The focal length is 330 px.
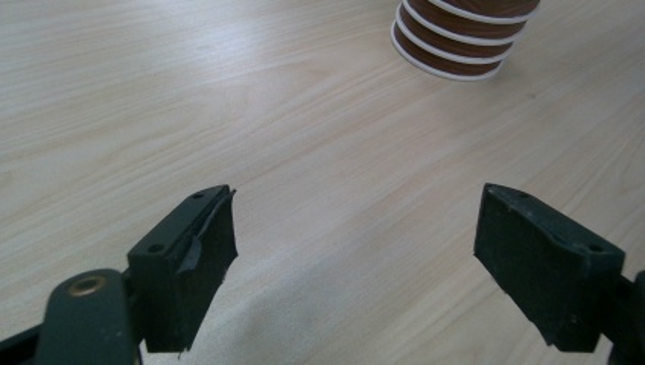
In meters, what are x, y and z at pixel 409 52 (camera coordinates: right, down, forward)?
(0.062, -0.093, 0.234)

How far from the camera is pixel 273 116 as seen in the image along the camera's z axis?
194 millimetres

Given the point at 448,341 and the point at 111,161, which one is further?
the point at 111,161

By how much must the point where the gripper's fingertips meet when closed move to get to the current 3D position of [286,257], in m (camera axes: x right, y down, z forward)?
(-0.026, 0.026, 0.034)

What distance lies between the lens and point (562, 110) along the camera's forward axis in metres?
0.23

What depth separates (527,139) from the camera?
20.7 centimetres

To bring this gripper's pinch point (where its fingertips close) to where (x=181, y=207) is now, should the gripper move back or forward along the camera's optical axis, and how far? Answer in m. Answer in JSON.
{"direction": "back", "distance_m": 0.031}

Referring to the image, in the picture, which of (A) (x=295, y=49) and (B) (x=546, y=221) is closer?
(B) (x=546, y=221)

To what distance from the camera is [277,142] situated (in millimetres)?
184

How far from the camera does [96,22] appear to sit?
22.5 cm

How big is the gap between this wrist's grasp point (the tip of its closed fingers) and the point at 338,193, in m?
0.06

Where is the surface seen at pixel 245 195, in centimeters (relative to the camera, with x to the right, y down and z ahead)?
(-3.8, 0.6, 16.3)

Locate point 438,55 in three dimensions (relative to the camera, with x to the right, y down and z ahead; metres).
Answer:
(0.078, -0.085, 0.220)

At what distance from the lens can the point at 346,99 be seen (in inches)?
8.20

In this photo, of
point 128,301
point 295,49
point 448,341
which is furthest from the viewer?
point 295,49

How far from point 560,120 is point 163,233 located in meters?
0.25

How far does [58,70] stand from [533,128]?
297mm

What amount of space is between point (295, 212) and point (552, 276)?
11.0 centimetres

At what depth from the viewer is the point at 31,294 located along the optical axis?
0.419 feet

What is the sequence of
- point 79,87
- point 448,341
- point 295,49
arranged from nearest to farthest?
point 448,341 → point 79,87 → point 295,49

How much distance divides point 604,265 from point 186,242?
8.4 centimetres

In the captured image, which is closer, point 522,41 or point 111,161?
point 111,161

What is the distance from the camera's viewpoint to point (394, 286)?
14.6cm

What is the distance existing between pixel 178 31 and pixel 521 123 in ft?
0.79

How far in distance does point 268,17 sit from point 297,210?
6.60 inches

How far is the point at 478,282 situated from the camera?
5.93 inches

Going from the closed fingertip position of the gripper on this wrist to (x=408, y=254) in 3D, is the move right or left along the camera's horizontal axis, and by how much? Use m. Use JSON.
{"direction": "right", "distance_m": 0.031}
